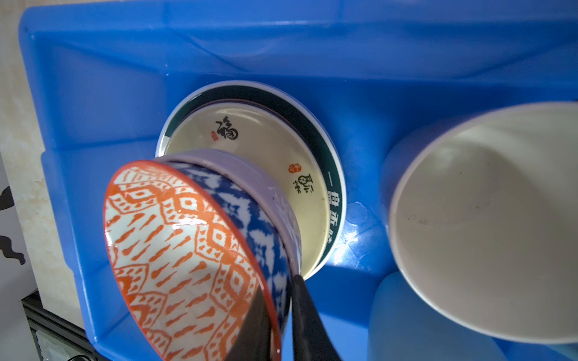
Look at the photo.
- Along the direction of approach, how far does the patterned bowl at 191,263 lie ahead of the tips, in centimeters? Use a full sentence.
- In the gripper's forward direction, the gap from the tips to the patterned bowl at 191,263 measures 3.8 cm.
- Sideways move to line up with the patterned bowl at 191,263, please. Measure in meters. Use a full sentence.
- The lateral move that lines the hand up with the patterned bowl at 191,263 is 0.061 m left.
